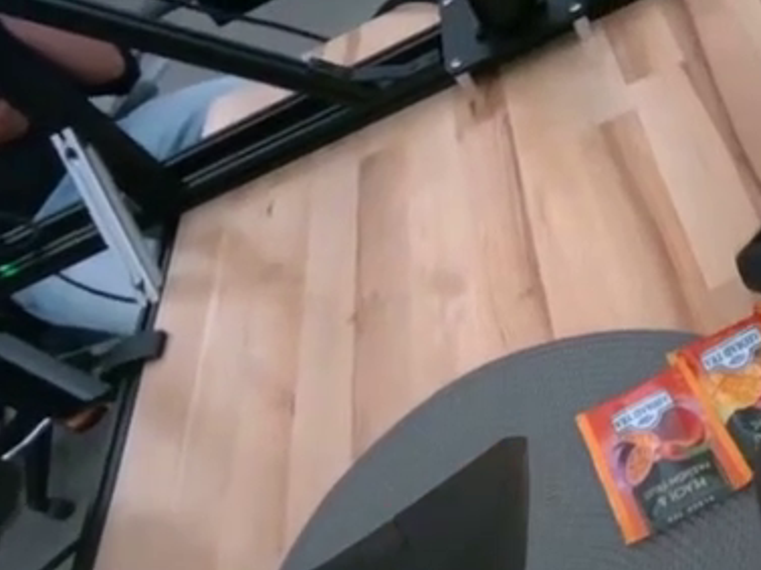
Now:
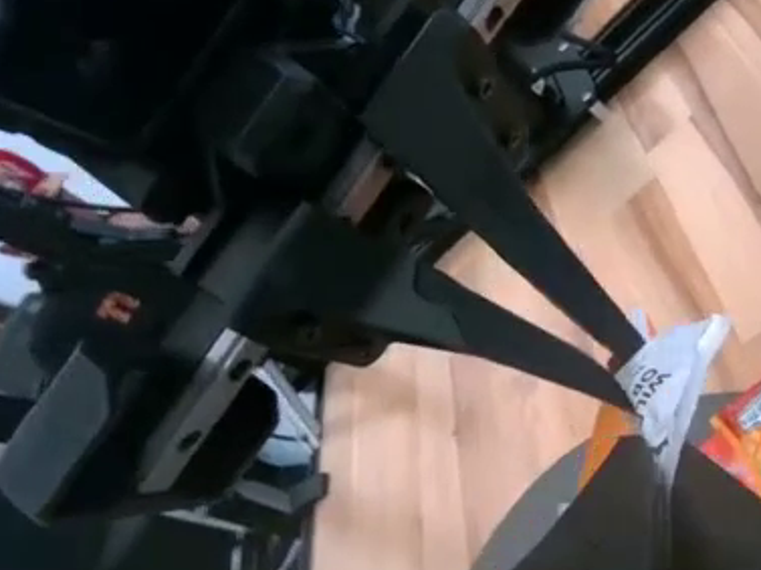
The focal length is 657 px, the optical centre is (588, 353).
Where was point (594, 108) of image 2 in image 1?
[578, 22]
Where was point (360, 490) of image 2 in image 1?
[210, 360]
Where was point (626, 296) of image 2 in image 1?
[585, 218]
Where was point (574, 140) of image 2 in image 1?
[547, 48]
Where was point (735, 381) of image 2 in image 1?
[696, 323]
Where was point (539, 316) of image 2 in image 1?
[478, 217]
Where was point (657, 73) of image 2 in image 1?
[651, 11]
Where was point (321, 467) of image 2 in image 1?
[159, 325]
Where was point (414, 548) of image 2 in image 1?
[279, 434]
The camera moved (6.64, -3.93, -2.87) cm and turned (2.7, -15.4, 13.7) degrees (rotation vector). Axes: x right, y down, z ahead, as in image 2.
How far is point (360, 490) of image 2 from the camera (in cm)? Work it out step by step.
Same point in image 1: (210, 360)
Lens distortion: small
Without the rotation = (210, 360) rotated by (-2.7, 15.4, -13.7) degrees = (430, 449)
Disparity in x = 430 − 360 = 70 px
Pixels from centre = 430 − 588 = -158 px
Depth = (focal length × move right − pixels from centre × move ahead) / disparity = (657 × 6.64 − (-158) × (-2.87)) / 70 = (4362.48 − 453.46) / 70 = 3909.02 / 70 = 55.8 cm
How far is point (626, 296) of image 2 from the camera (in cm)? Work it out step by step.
Same point in image 1: (585, 218)
Lens distortion: small
Without the rotation = (585, 218) rotated by (-2.7, 15.4, -13.7) degrees = (734, 230)
Disparity in x = 734 − 626 = 108 px
Pixels from centre = 734 − 588 = 146 px
Depth = (focal length × move right − pixels from centre × move ahead) / disparity = (657 × 6.64 − 146 × (-2.87)) / 108 = (4362.48 − (-419.02)) / 108 = 4781.5 / 108 = 44.3 cm
